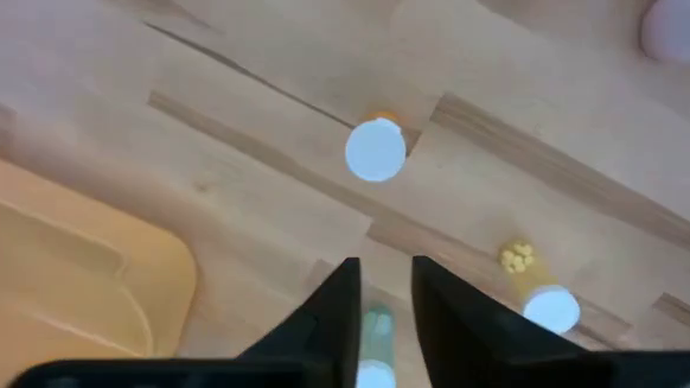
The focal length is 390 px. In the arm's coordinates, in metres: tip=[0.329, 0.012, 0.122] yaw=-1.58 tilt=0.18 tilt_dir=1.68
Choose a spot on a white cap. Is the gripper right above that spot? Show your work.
White cap: pixel (376, 148)
Spot straight below the gripper: (415, 159)
Gap right in the picture ≈ -0.015 m
Gap up in the picture ≈ 0.020 m
Picture right, in the arm's axes = (cos(yaw), sin(yaw)) = (cos(-1.58), sin(-1.58)) = (-0.009, -1.000)
Picture up, in the arm's axes = (-sin(yaw), cos(yaw)) = (1.000, -0.009)
Move = gap right * picture right + gap up * picture up = -0.015 * (-0.009, -1.000) + 0.020 * (1.000, -0.009) = (0.020, 0.015) m
New position = tip + move = (0.329, 0.012) + (0.020, 0.015) = (0.349, 0.027) m
Distance to move = sqrt(0.020^2 + 0.015^2) = 0.025 m
Lined up (within 0.02 m)? 0.025 >= 0.02, so no
